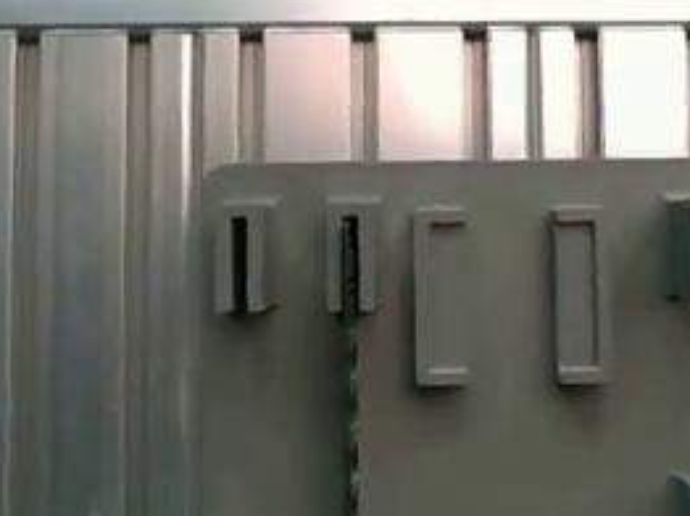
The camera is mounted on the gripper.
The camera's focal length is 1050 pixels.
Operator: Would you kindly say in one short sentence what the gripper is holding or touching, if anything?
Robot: No gripper can be seen in the photo, so nothing is visibly being held or touched.
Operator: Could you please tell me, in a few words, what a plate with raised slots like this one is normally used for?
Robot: Holding items in place
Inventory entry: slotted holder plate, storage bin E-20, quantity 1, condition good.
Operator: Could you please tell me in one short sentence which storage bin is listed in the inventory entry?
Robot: The listed storage bin is E-20.
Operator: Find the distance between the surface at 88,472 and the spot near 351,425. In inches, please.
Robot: 3.7
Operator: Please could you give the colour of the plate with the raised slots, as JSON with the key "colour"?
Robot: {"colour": "grey"}
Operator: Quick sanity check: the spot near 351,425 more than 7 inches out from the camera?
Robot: Yes
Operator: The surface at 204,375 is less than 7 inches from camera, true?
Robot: No
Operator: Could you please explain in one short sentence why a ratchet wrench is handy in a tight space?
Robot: It can turn a fastener with short back-and-forth swings without being lifted off and repositioned.
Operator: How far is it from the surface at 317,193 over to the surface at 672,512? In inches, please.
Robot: 6.4
